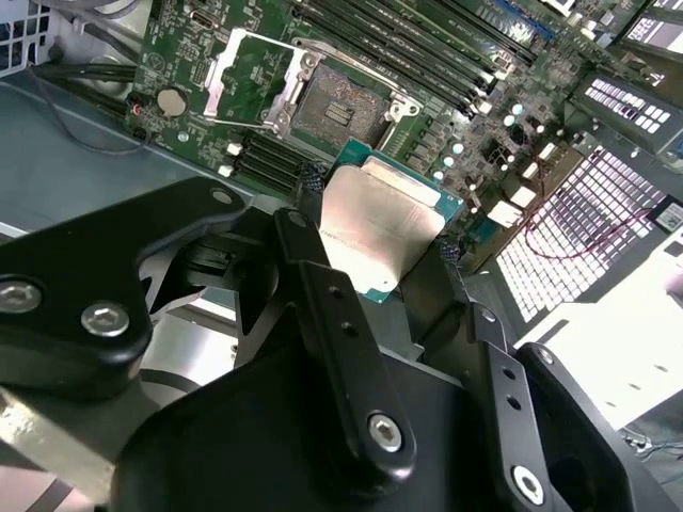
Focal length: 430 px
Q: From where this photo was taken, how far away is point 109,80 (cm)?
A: Close to 31.5 cm.
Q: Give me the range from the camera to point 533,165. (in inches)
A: About 12.6 in from the camera.
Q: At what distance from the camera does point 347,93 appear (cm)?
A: I'd estimate 30.5 cm.
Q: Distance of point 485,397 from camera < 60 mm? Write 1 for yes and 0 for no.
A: 0
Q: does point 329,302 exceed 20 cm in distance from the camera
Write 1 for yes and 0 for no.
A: 0
